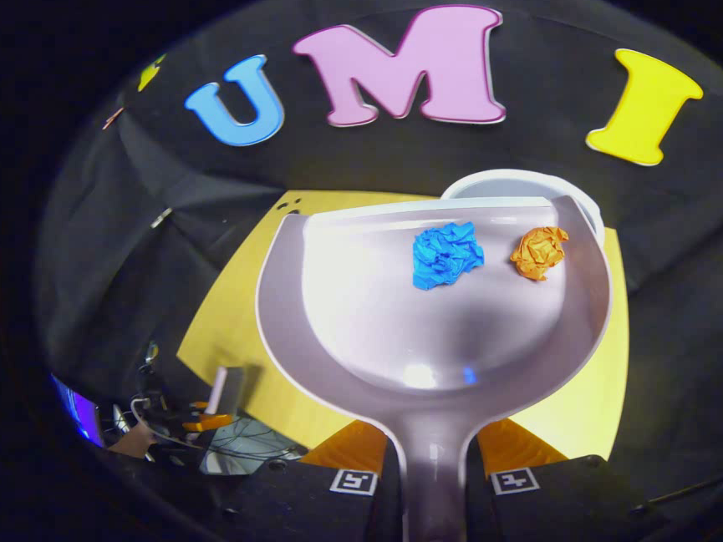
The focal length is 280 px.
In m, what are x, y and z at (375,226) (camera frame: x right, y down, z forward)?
(0.009, -0.036, 0.191)

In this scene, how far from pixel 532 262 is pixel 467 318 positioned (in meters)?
0.056

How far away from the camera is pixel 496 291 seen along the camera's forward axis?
14.7 cm

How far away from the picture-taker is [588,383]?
0.190 meters

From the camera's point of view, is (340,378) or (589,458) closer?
(589,458)

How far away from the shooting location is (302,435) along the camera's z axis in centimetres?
27.1

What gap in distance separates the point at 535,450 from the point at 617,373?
0.259 meters

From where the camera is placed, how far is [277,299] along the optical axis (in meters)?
0.164

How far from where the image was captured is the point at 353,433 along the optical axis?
0.334 feet

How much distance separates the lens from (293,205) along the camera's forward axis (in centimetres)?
57.7

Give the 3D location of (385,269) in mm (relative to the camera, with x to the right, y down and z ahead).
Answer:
(16, -1, 177)

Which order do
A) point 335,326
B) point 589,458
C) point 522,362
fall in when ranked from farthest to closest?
1. point 335,326
2. point 522,362
3. point 589,458

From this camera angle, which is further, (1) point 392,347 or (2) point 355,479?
(1) point 392,347

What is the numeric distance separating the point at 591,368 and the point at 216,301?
0.613 metres

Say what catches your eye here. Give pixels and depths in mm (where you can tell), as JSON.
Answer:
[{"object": "blue wad", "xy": [446, 255], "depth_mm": 160}, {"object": "garbage bin", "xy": [555, 185]}, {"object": "dustpan", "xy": [430, 315], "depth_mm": 155}]

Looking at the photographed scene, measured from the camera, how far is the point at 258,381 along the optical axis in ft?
1.108

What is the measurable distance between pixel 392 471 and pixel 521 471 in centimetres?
4.5

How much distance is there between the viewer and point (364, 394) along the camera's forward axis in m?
0.132
